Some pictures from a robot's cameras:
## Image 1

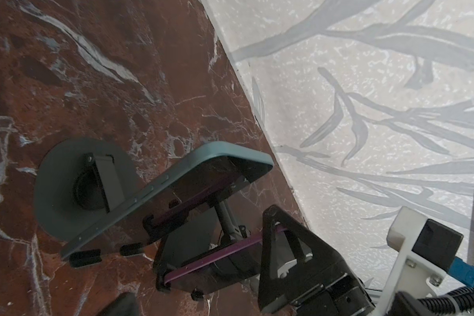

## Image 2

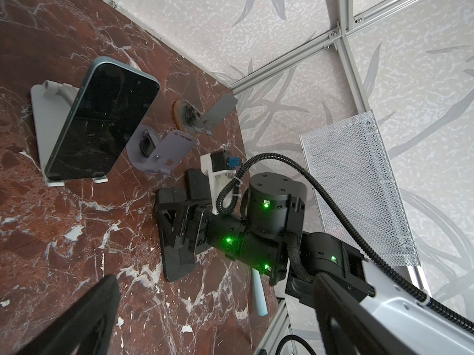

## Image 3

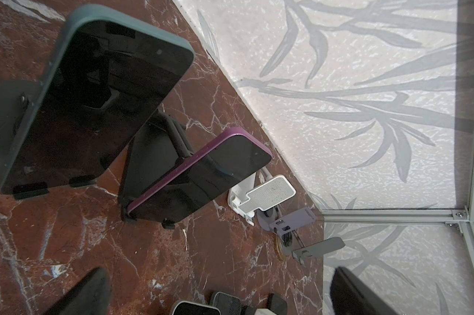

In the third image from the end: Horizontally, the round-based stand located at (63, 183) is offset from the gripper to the left.
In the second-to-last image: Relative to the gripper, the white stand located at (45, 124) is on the left.
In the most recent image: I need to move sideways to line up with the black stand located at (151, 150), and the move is 3.2in to the left.
